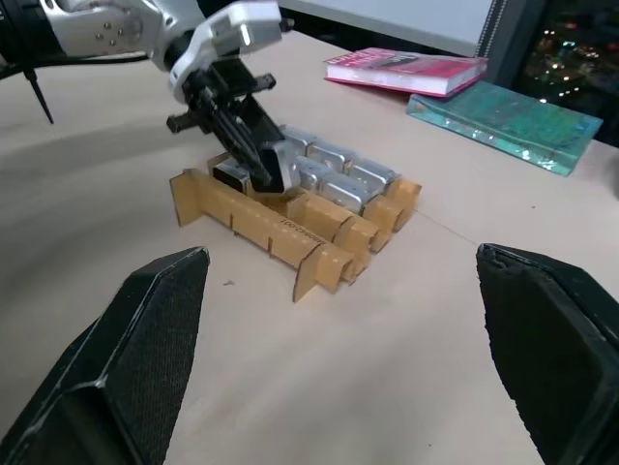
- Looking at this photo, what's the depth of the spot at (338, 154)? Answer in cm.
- 38.2 cm
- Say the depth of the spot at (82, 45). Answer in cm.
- 29.7 cm
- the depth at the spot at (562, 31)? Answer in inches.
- 32.8 in
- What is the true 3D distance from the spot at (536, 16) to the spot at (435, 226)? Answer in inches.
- 24.9 in
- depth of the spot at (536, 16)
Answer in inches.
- 29.2 in
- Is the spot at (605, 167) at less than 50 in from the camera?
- yes
